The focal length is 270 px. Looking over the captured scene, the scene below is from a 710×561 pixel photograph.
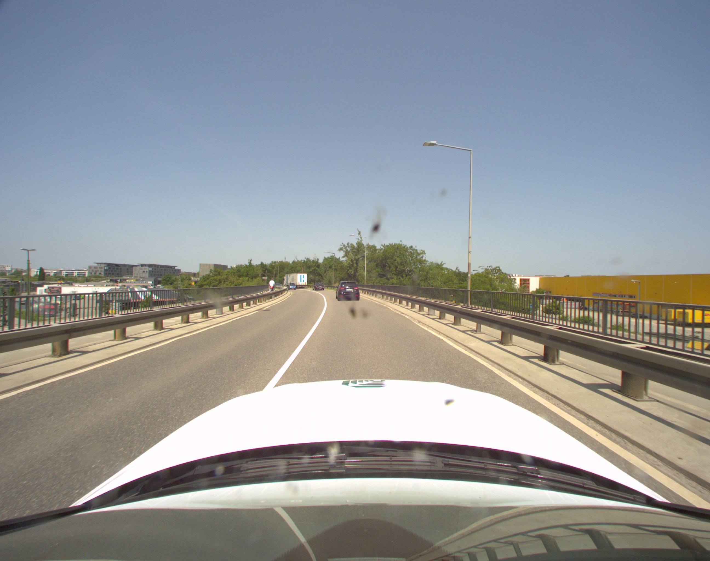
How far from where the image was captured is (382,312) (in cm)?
1303

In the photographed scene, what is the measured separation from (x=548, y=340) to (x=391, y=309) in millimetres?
9946

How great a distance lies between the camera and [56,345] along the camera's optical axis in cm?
521

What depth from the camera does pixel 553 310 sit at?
813 cm

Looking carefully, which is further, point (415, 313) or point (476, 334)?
point (415, 313)

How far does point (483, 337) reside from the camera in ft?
21.7

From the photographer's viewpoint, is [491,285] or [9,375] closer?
[9,375]

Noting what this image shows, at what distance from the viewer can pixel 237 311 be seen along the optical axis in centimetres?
1347

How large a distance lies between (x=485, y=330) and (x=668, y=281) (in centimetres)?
11342

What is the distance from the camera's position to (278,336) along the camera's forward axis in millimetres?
7619

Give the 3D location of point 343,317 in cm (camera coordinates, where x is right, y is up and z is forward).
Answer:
(-73, -163, 1142)

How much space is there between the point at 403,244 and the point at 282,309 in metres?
32.9

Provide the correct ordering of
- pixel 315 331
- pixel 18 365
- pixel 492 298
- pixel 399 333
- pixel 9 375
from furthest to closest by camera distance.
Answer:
pixel 492 298 → pixel 315 331 → pixel 399 333 → pixel 18 365 → pixel 9 375

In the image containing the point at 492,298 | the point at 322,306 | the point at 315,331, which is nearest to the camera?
the point at 315,331

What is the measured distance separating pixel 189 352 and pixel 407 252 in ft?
134

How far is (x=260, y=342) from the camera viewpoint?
6783 mm

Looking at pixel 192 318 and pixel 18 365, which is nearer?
pixel 18 365

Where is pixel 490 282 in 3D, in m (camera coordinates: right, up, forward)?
(25.31, -0.67, 51.69)

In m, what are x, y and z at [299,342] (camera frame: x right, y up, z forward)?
(-1.51, -1.58, 6.67)

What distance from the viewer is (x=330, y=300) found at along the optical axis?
873 inches

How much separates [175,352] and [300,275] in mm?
62074

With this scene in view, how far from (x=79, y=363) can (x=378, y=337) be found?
6133mm

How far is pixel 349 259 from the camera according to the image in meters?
50.4
